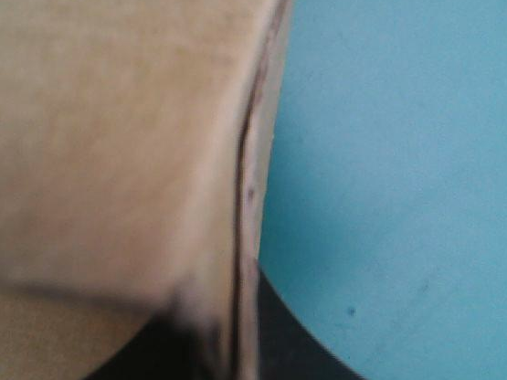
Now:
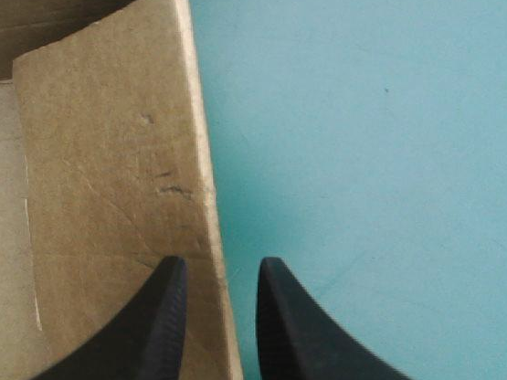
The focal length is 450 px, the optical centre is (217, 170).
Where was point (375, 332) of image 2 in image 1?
[482, 245]
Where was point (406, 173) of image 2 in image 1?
out of view
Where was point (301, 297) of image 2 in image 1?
on the gripper
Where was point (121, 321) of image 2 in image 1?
on the gripper
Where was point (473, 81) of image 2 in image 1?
out of view
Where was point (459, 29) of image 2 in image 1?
out of view
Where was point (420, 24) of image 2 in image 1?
out of view
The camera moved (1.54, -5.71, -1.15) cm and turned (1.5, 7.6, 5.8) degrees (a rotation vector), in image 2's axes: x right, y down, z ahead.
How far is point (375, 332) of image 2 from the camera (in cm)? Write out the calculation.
Match in image 1: (482, 245)
Lens distortion: small
Corrected for the turn = (482, 245) rotated by (-1.5, -7.6, -5.8) degrees = (414, 229)
Disparity in y = 229 - 332 = -103 px
Pixels from centre = 229 - 170 = 59 px
Depth = (focal length * move down - pixels from centre * move ahead) / disparity = (450 * (-5.71) - 59 * (-1.15)) / (-103) = (-2569.5 - (-67.85)) / (-103) = -2501.65 / (-103) = 24.3 cm
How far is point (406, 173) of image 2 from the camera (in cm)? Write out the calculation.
Match in image 1: out of view, so can't triangulate
Depth: about 24.5 cm
